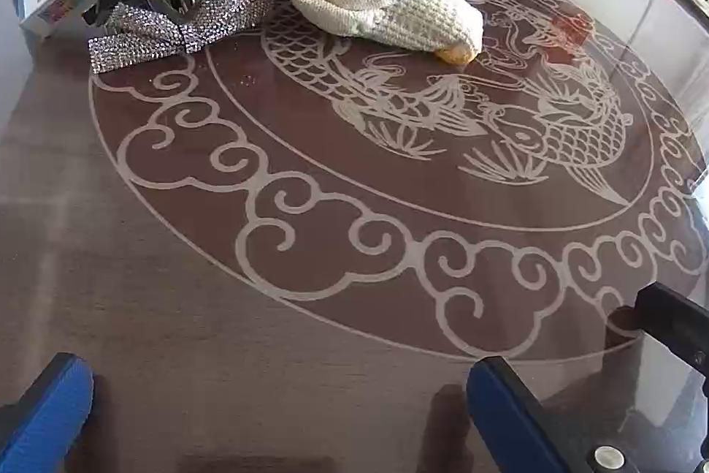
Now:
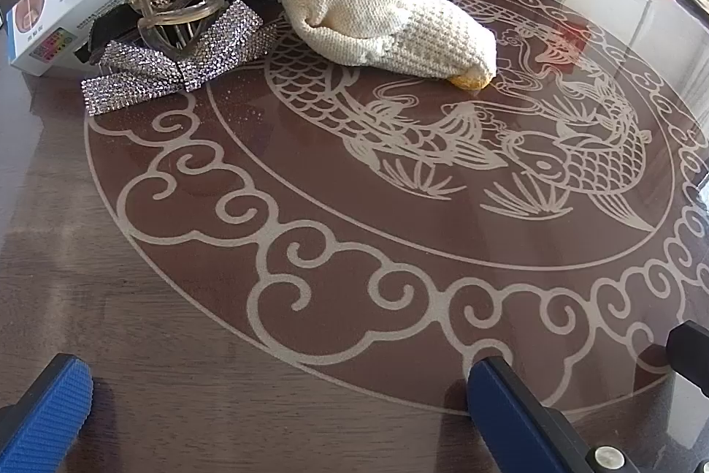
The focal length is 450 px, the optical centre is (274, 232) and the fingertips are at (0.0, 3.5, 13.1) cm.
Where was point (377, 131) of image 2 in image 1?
[364, 95]
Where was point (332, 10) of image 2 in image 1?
out of view
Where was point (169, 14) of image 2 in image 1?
out of view
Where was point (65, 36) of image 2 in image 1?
out of view
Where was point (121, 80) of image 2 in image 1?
[126, 40]
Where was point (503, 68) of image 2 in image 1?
[490, 46]
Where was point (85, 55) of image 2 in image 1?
[92, 17]
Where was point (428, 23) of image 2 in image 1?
out of view
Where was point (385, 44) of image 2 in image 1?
[375, 17]
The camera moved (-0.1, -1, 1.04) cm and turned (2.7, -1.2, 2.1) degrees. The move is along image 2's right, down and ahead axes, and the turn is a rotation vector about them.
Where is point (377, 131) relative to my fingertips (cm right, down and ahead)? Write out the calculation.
In image 1: (364, 95)
Lens distortion: too large to triangulate
Estimated depth ≈ 16.7 cm
Right of the camera ≈ 4.0 cm
Down from the camera ≈ -3.9 cm
Offset = (right, down, depth) - fingertips = (4.0, -3.9, 16.7) - (0.0, 3.5, 13.1) = (4.0, -7.4, 3.6) cm
Between the fingers? no
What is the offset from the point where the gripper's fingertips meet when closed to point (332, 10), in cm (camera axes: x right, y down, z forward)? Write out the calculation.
In image 1: out of view, so can't triangulate
Estimated depth ≈ 15.7 cm
Right of the camera ≈ 2.2 cm
Down from the camera ≈ -8.5 cm
Offset = (right, down, depth) - fingertips = (2.2, -8.5, 15.7) - (0.0, 3.5, 13.1) = (2.2, -12.0, 2.6) cm
Between the fingers? no
